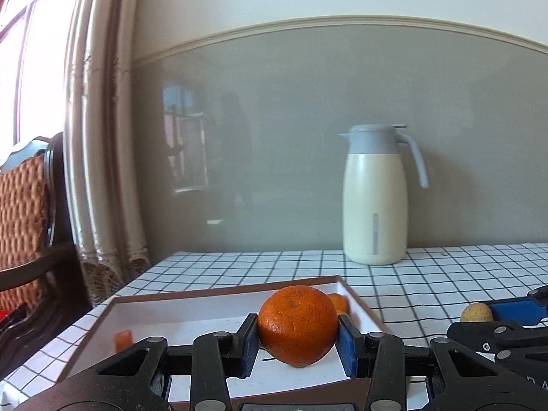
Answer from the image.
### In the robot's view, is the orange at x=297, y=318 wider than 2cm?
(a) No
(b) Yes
b

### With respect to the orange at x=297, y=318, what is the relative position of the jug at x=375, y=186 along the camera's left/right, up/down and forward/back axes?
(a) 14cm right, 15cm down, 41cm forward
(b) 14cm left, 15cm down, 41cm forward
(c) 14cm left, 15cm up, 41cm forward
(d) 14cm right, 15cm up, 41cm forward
d

